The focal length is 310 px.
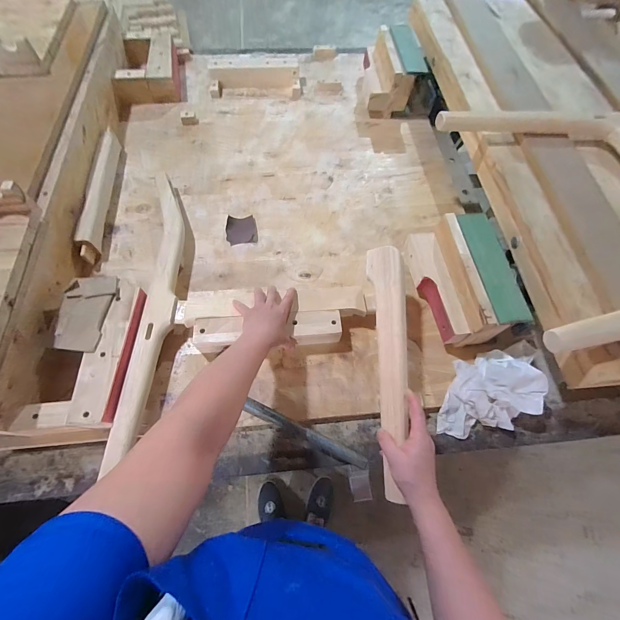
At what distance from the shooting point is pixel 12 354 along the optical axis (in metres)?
0.503

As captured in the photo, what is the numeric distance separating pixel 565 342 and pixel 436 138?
2.344ft

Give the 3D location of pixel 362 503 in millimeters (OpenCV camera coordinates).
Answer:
(190, 706, 1129)

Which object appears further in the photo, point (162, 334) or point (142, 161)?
point (142, 161)

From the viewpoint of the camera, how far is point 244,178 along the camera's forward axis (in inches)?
33.07

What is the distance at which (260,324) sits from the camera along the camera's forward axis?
0.507 meters

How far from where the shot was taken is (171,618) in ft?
0.564

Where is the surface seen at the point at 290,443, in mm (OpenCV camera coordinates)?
(-35, 248, 576)

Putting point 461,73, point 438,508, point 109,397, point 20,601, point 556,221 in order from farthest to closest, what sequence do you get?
point 461,73
point 556,221
point 109,397
point 438,508
point 20,601

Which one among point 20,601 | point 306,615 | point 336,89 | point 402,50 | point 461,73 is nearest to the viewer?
point 20,601

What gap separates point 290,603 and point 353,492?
1062mm

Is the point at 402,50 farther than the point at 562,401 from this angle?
Yes

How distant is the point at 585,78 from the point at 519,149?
369 mm

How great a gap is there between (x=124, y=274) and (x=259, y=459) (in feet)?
1.652

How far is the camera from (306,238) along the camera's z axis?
2.503 ft

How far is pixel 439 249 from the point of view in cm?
65.9

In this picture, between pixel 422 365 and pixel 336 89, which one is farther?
pixel 336 89

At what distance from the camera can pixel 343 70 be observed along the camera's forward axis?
1.057 metres

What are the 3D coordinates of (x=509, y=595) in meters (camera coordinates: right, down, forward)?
(0.730, 1.044, 1.136)

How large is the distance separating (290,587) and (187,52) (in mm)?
1393

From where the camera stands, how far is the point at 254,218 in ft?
2.561

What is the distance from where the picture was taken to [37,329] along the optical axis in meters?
0.563

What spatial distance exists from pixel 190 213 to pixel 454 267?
2.082 feet
